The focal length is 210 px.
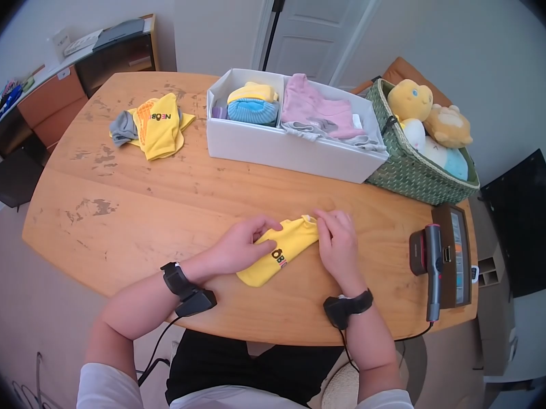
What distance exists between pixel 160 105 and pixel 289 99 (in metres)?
0.318

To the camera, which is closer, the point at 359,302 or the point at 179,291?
the point at 179,291

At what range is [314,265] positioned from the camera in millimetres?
389

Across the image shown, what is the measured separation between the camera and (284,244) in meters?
0.379

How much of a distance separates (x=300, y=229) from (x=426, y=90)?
54.4cm

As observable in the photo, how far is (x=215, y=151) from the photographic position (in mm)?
438

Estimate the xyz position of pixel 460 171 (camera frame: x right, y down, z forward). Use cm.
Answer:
(56.2, -10.2, 43.9)

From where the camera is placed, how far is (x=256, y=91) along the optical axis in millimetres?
387

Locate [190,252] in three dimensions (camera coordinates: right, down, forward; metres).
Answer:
(-0.154, 0.090, 0.365)

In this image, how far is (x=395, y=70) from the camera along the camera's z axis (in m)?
1.141

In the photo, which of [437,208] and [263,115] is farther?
[437,208]

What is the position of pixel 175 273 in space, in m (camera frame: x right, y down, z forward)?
(-0.147, 0.103, 0.281)

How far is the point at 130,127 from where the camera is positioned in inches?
16.19

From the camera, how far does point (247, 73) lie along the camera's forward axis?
444 mm

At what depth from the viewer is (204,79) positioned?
0.573 metres

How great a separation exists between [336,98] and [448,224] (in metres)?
0.486

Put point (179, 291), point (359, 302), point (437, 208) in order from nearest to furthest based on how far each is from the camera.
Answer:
1. point (179, 291)
2. point (359, 302)
3. point (437, 208)

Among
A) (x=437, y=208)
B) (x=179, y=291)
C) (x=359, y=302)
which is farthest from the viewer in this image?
(x=437, y=208)

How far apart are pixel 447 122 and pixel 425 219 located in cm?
30.8

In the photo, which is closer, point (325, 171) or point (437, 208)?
point (325, 171)

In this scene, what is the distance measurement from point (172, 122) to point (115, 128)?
0.162 meters

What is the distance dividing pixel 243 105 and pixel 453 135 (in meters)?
0.556

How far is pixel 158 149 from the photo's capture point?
406 millimetres
